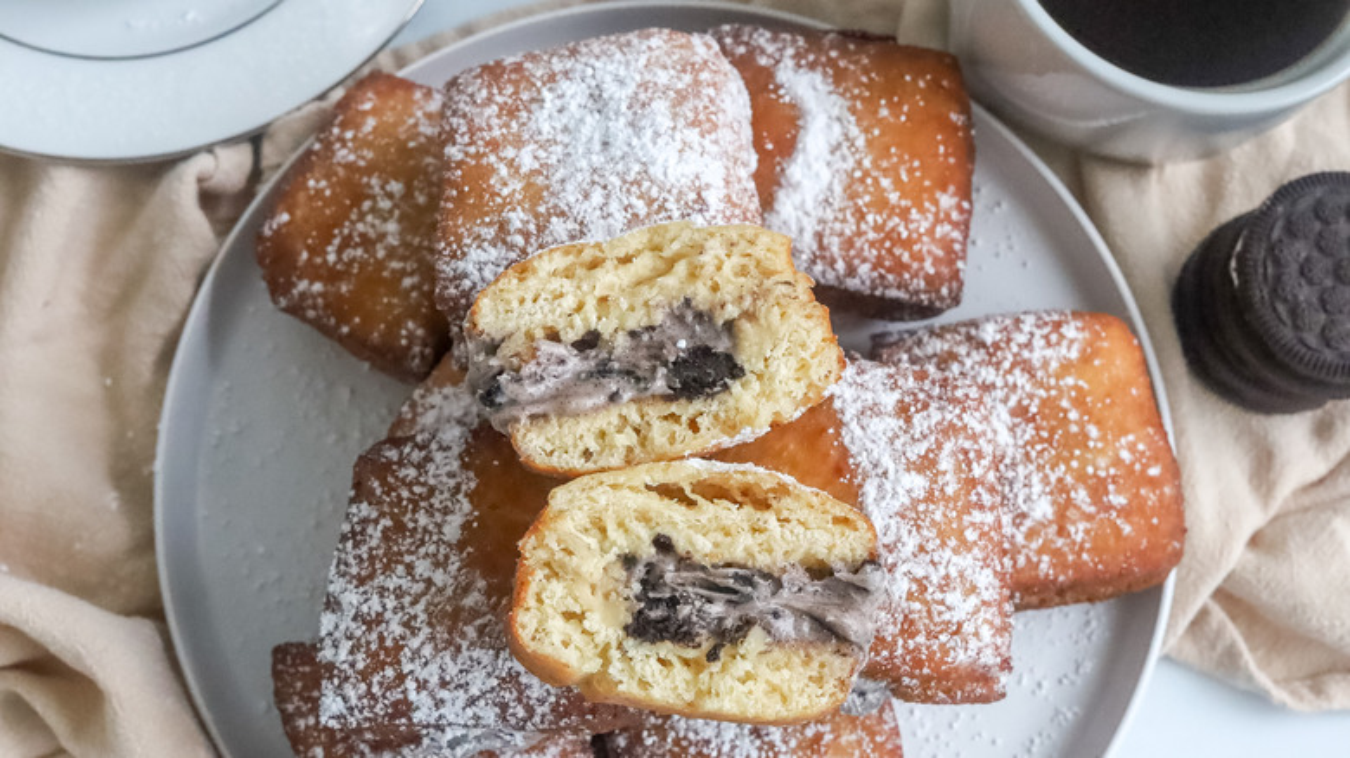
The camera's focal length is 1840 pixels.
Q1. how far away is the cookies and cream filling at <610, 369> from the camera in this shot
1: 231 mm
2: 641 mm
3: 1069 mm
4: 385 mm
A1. 4

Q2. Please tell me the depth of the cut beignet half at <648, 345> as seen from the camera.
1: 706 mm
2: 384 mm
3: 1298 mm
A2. 2

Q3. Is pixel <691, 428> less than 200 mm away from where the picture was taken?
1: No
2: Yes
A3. 1

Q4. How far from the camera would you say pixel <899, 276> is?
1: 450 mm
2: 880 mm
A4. 1

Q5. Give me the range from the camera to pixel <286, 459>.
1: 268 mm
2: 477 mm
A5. 2

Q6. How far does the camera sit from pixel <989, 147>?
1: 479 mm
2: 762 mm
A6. 1

